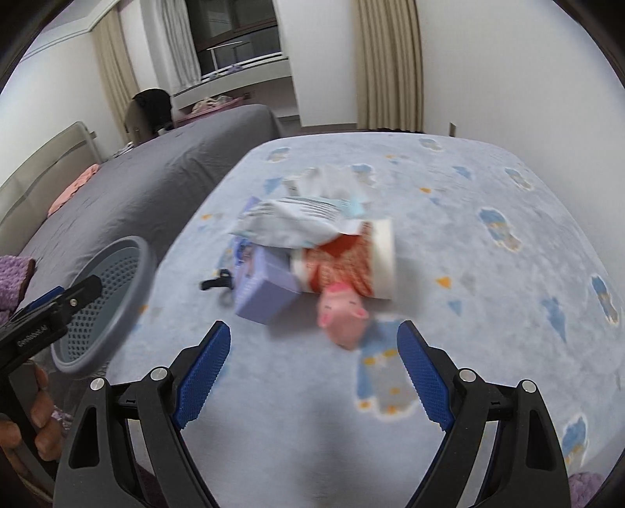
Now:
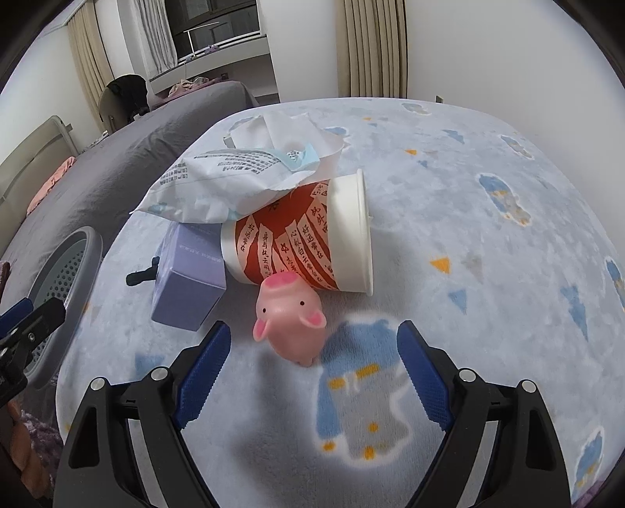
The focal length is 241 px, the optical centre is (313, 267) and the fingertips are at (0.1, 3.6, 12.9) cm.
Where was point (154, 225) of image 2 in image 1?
[210, 242]
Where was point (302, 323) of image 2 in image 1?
[352, 316]
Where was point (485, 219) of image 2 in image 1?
[481, 248]
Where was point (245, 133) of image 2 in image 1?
[305, 181]
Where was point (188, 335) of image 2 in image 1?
[256, 329]
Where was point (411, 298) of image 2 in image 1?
[420, 306]
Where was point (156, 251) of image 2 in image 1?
[217, 264]
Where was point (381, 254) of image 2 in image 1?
[401, 274]
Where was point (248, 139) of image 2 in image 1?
[307, 186]
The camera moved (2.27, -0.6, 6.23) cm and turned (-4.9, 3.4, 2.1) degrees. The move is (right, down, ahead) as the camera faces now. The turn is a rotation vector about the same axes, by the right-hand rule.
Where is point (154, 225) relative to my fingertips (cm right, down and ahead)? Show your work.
In image 1: (210, 242)
Lens distortion: too large to triangulate
Estimated depth ≈ 22.7 cm
Right of the camera ≈ -18.1 cm
Down from the camera ≈ -4.7 cm
Offset = (right, down, depth) - fingertips = (-18.1, -4.7, 22.7) - (0.1, 3.6, 12.9) = (-18.2, -8.3, 9.8) cm
Would closing now pinch that exact spot? no
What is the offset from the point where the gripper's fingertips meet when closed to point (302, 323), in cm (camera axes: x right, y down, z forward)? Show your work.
In image 1: (352, 316)
Lens distortion: small
Corrected for the turn = (352, 316) rotated by (4.9, -3.4, -2.1) degrees = (338, 293)
Shift in x = 338 - 302 = 36 px
Pixels from centre = 338 - 313 = 25 px
Depth = (focal length * move right - pixels from centre * move ahead) / shift = (241 * 2.27 - 25 * 6.23) / 36 = (547.07 - 155.75) / 36 = 391.32 / 36 = 10.9 cm
Right of the camera = (x - centre x) * depth / focal length = (302 - 313) * 10.9 / 241 = -0.5 cm
Down from the camera = (y - centre y) * depth / focal length = (323 - 267) * 10.9 / 241 = 2.5 cm
Offset = (right, down, depth) - fingertips = (-0.5, 2.5, 10.9) - (0.1, 3.6, 12.9) = (-0.6, -1.1, -2.0) cm
Would closing now pinch that exact spot? maybe
